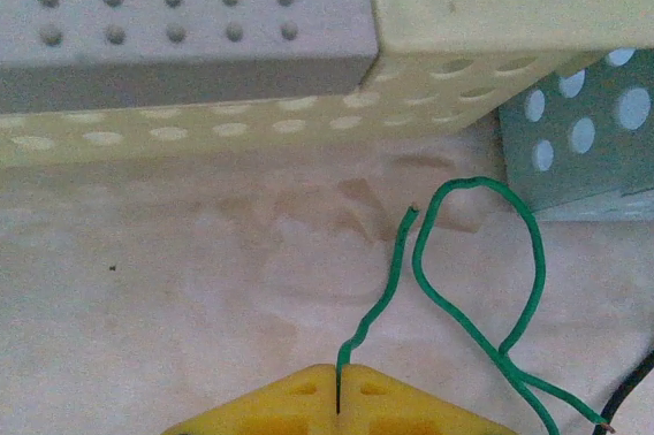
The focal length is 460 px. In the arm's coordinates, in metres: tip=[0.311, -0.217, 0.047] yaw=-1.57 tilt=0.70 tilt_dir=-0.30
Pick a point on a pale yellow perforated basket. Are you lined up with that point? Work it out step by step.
Pale yellow perforated basket: pixel (469, 40)
Spot straight below the gripper: (307, 370)
Gap right in the picture ≈ 0.005 m
Gap up in the picture ≈ 0.049 m
Picture right, in the arm's axes = (cos(yaw), sin(yaw)) = (cos(-1.57), sin(-1.57)) = (0.001, -1.000)
Picture up, in the arm's axes = (-sin(yaw), cos(yaw)) = (1.000, 0.001)
Move = gap right * picture right + gap up * picture up = 0.005 * (0.001, -1.000) + 0.049 * (1.000, 0.001) = (0.049, -0.005) m
Target = tip + move = (0.311, -0.217) + (0.049, -0.005) = (0.360, -0.222) m
Distance to move = sqrt(0.049^2 + (-0.005)^2) = 0.049 m
Lined up (within 0.02 m)? 0.049 >= 0.02, so no
